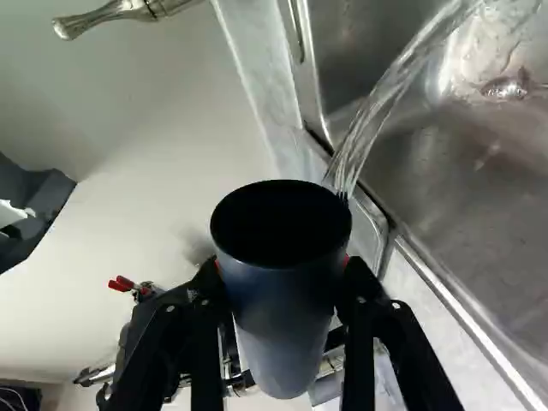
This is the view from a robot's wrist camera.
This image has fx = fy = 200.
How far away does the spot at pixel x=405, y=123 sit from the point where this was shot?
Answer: about 13.9 in
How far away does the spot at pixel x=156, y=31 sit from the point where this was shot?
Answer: about 13.1 in
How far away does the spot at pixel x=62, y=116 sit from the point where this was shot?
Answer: about 14.4 in
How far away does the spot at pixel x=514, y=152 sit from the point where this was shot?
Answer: about 10.1 in
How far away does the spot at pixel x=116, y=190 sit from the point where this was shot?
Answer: about 19.4 in
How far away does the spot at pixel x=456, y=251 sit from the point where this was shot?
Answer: about 8.8 in
